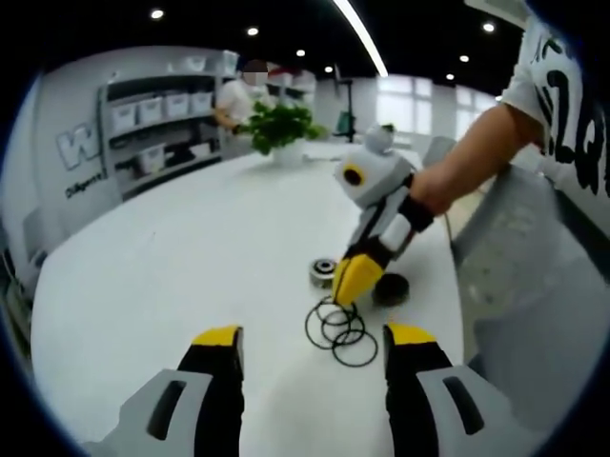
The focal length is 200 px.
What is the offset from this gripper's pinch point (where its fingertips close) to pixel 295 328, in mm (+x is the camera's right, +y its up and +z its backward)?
(-19, -40, -77)

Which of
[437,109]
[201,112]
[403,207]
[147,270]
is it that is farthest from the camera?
[437,109]

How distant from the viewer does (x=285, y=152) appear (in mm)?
820

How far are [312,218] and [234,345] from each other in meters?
0.339

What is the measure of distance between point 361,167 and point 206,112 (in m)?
2.375

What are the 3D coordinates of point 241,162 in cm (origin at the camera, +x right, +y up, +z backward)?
(-40.6, 42.2, -109.4)

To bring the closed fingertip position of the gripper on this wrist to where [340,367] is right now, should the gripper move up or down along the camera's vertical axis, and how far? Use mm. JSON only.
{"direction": "down", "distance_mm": 63}

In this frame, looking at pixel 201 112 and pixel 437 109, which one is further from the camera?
pixel 437 109

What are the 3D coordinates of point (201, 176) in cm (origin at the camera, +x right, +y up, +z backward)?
(-53.5, 28.1, -86.5)

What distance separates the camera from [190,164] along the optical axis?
76.15 inches

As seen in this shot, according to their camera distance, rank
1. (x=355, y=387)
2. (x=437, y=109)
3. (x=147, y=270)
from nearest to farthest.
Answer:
(x=355, y=387)
(x=147, y=270)
(x=437, y=109)

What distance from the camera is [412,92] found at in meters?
3.409

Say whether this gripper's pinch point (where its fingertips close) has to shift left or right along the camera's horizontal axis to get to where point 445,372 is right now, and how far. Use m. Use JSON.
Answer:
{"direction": "right", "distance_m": 0.049}

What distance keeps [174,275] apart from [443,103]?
5.307 meters

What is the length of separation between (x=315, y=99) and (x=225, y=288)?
5.232m

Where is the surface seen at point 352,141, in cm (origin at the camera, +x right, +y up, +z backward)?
(44.8, 99.6, -199.0)

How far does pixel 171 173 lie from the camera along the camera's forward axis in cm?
201.7

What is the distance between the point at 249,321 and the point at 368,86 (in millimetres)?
5357

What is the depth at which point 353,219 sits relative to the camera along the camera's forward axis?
0.400 m

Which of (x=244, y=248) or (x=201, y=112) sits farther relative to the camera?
(x=201, y=112)

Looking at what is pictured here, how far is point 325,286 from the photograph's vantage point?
241 millimetres

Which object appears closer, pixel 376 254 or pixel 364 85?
pixel 376 254

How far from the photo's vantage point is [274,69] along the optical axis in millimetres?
2961

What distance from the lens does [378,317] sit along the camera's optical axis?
7.83 inches

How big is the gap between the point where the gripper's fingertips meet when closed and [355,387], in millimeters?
83

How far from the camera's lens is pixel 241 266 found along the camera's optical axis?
11.15 inches

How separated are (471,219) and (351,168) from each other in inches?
10.11
